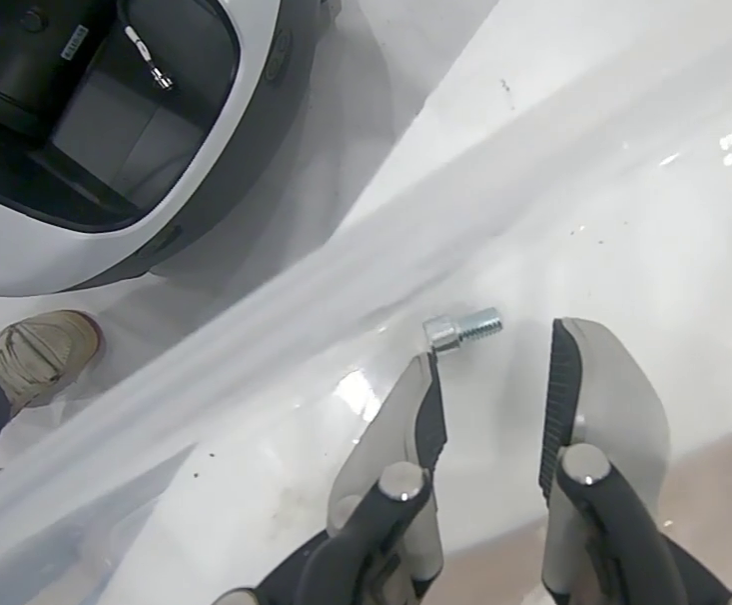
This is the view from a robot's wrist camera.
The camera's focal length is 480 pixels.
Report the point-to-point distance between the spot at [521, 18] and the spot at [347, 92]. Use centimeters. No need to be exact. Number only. 72
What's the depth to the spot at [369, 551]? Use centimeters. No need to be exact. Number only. 7
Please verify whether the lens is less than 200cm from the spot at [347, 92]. yep
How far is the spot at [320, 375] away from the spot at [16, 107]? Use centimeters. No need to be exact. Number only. 62
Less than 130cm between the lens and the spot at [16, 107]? yep
